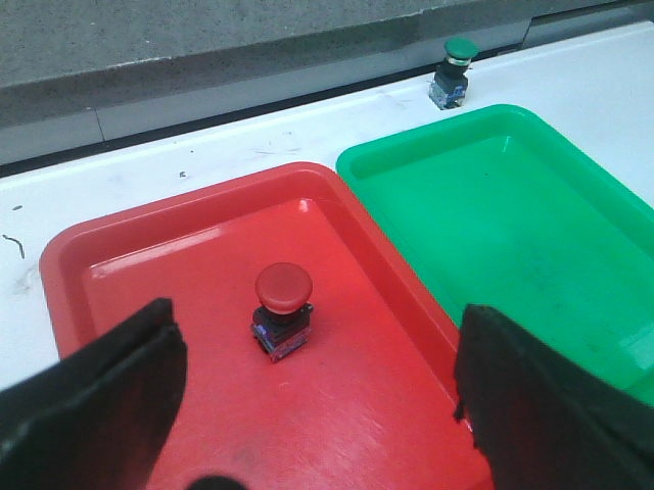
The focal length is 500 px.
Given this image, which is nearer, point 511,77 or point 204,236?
point 204,236

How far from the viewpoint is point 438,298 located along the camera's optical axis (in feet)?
1.302

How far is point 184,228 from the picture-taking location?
17.49 inches

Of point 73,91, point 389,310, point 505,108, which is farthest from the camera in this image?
point 505,108

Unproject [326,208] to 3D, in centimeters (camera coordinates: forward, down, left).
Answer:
(47.6, -1.3, 0.1)

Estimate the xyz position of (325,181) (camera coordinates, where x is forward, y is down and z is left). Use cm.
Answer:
(47.4, -3.9, 0.2)

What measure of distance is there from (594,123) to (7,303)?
657mm

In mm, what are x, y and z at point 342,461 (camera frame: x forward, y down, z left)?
(334, 159, -10)

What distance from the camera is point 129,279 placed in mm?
413

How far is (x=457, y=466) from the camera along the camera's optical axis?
33.8 cm

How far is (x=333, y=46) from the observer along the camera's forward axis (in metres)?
0.553

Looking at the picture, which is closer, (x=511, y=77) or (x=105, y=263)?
(x=105, y=263)

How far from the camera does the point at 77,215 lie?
455mm

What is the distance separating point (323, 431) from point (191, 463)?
0.088m

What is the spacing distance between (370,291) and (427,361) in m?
0.075

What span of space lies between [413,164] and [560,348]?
0.769 ft

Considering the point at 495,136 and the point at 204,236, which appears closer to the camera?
the point at 204,236

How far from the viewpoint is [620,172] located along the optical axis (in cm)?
57.0

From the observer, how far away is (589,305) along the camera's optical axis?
1.443 ft

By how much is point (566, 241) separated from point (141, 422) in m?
0.480

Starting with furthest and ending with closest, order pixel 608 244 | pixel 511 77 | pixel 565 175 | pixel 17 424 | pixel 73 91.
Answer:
pixel 511 77 → pixel 565 175 → pixel 608 244 → pixel 73 91 → pixel 17 424

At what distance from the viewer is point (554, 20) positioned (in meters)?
0.745

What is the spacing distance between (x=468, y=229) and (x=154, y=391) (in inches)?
17.00
